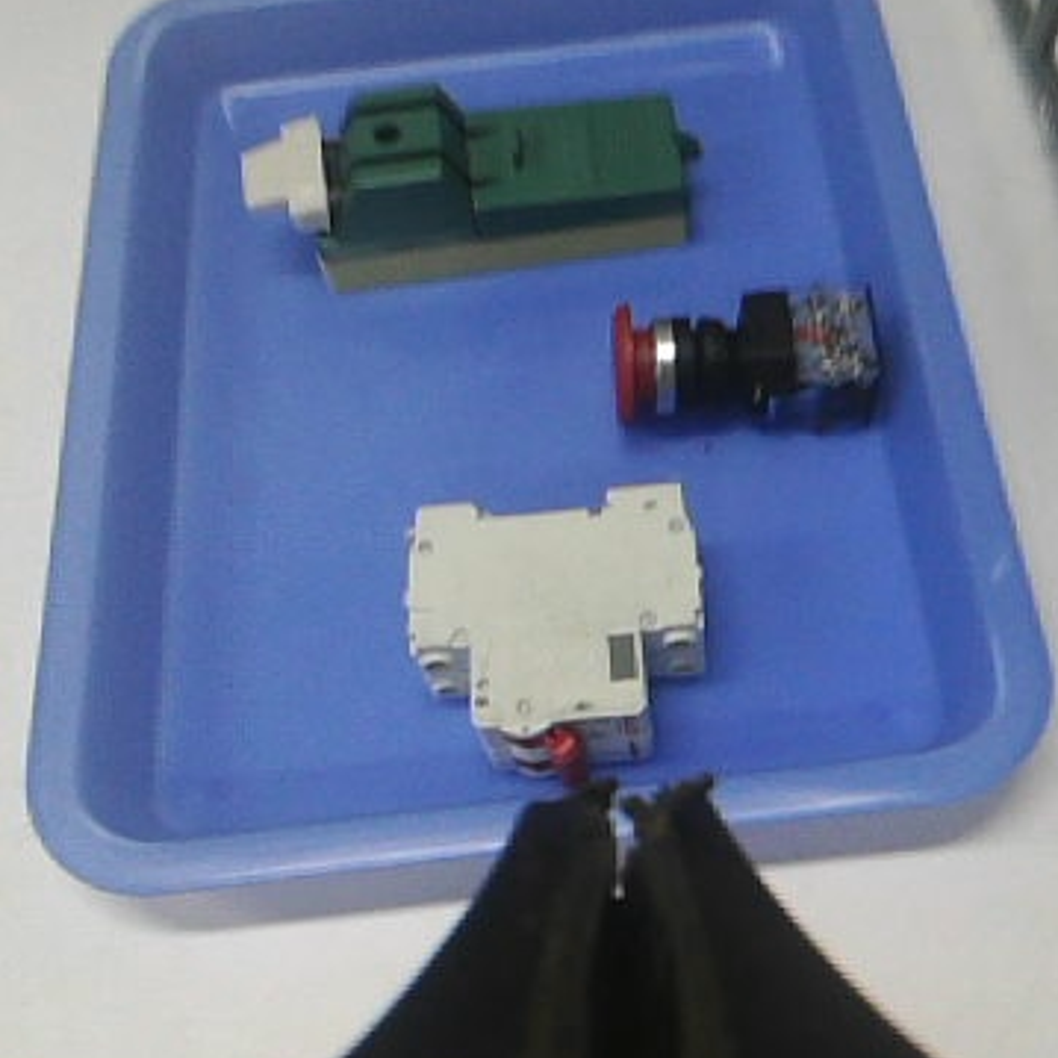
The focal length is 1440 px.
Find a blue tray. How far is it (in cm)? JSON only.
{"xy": [240, 726], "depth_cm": 40.0}
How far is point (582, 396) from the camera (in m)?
0.445
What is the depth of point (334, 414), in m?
0.449
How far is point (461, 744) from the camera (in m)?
0.393
